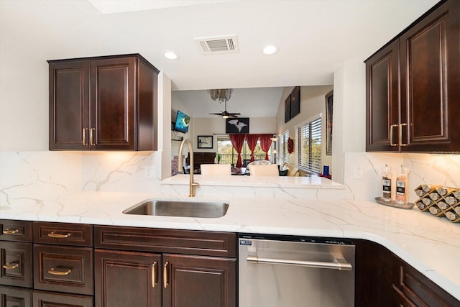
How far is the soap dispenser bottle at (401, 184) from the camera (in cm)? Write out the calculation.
Edge pixels: (402, 165), (401, 204)
Actual size ≈ 28.5 cm
Size in pixels = √((402 - 401)² + (204 - 165)²) = 39 px
Focal length ≈ 190 px
Distance = focal length × actual size / size in pixels = 190 × 28.5 / 39 = 138.8 cm
